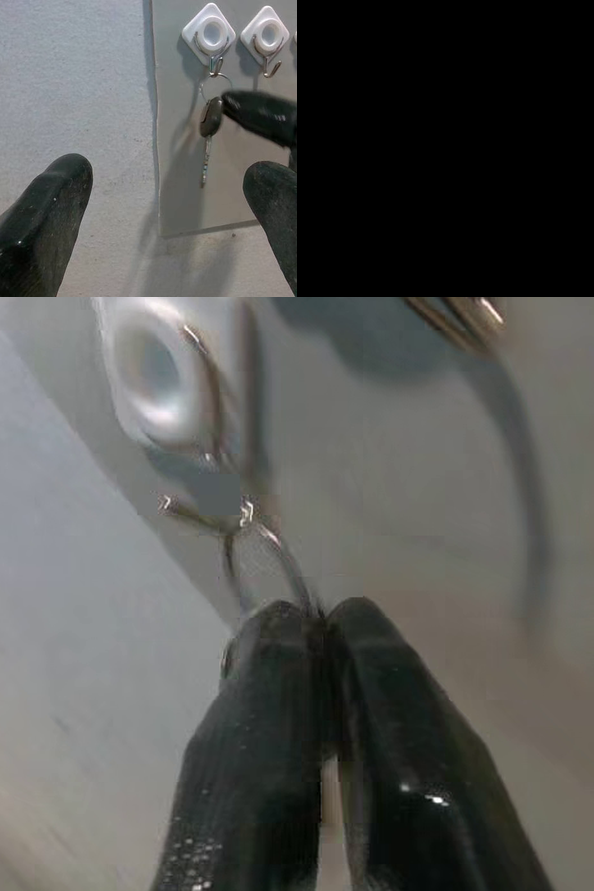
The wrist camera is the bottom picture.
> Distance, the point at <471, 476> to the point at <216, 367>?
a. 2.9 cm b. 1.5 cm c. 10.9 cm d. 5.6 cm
d
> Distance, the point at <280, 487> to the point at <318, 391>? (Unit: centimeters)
2.4 cm
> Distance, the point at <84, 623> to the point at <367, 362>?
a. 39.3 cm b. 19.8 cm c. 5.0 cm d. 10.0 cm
b
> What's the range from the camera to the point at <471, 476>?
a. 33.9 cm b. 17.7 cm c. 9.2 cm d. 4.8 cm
c
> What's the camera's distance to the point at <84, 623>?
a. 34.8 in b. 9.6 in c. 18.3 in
b
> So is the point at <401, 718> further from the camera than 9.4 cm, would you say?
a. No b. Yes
a
